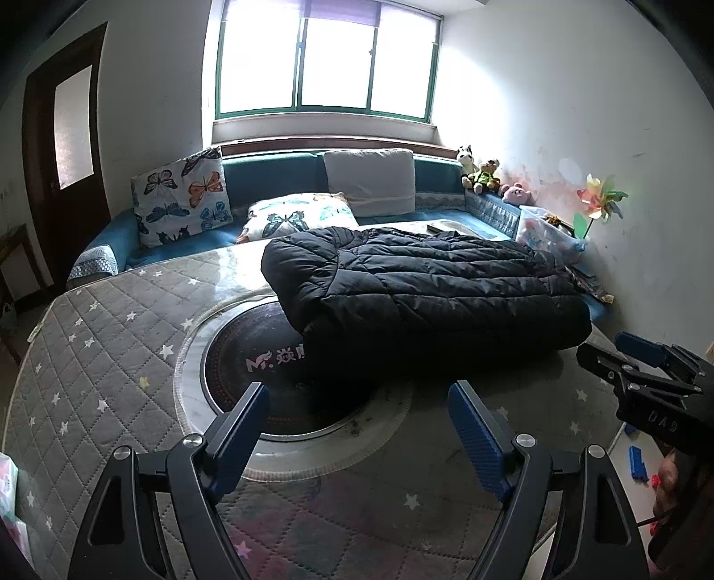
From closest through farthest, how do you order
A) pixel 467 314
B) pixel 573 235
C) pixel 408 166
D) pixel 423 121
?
pixel 467 314 < pixel 573 235 < pixel 408 166 < pixel 423 121

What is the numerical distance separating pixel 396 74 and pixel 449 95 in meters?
0.559

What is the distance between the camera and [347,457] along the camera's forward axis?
0.745 feet

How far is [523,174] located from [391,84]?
1580 millimetres

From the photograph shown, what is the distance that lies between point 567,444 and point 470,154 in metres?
2.293

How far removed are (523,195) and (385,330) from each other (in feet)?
6.037

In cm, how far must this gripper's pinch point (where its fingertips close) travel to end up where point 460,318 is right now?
16.4

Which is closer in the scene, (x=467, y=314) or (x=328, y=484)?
(x=328, y=484)

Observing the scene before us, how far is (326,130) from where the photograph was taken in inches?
79.19

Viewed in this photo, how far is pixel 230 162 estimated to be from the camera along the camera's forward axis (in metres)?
1.344

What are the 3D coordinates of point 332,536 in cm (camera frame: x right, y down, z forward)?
(-2.1, 18.7, 16.5)

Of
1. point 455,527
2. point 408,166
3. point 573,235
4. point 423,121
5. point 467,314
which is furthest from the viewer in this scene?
point 423,121

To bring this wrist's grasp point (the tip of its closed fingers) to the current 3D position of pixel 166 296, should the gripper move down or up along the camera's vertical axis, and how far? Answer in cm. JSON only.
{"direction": "up", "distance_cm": 5.2}

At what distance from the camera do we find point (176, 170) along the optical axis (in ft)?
3.867

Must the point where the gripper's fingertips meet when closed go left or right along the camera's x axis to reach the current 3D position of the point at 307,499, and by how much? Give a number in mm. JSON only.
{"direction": "left", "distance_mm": 43}

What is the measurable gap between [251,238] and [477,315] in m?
1.098

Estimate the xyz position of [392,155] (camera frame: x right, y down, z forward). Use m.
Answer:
(0.222, -0.979, 1.581)

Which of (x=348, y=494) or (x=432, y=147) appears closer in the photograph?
(x=348, y=494)

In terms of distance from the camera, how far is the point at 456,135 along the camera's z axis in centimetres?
209.9

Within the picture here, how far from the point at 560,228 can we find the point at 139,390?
5.698ft

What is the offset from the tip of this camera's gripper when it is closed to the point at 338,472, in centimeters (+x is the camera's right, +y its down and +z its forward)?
(-1.7, 11.5, 8.4)

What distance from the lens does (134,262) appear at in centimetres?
103.7

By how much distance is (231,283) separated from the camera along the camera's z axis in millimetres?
428

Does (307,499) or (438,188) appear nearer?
(307,499)

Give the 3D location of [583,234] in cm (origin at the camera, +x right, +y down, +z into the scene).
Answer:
(124.4, -39.9, 109.0)

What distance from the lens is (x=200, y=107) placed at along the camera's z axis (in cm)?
115.3

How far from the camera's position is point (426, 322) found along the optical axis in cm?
24.9
